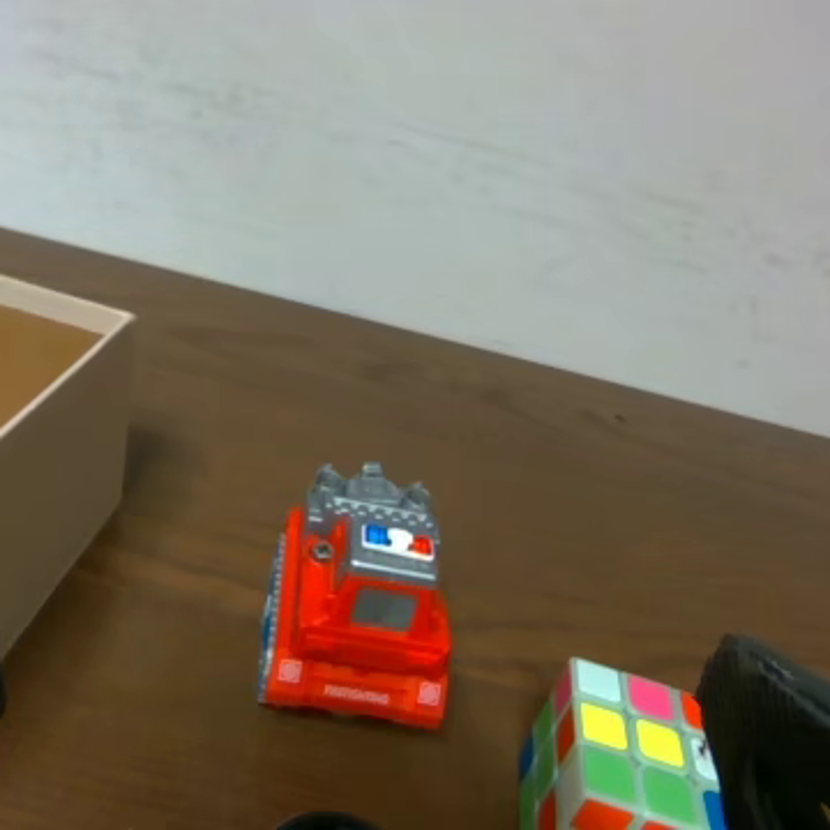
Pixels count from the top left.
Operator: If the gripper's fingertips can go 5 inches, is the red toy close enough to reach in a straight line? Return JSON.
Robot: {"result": false}
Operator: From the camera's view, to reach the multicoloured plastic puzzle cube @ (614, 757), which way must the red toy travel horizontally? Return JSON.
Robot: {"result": "right"}
